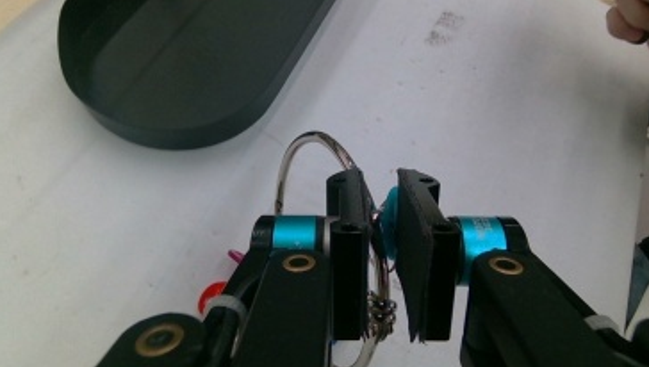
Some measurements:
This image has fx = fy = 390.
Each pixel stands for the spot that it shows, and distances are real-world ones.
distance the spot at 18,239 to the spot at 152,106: 11.7 centimeters.
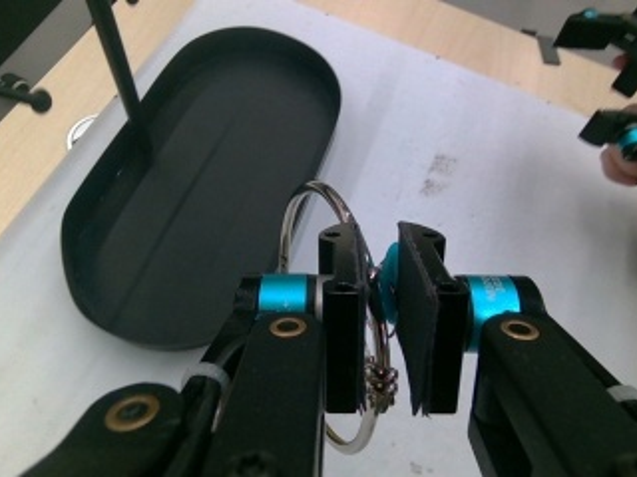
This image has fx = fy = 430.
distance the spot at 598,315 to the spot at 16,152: 51.4 centimeters.
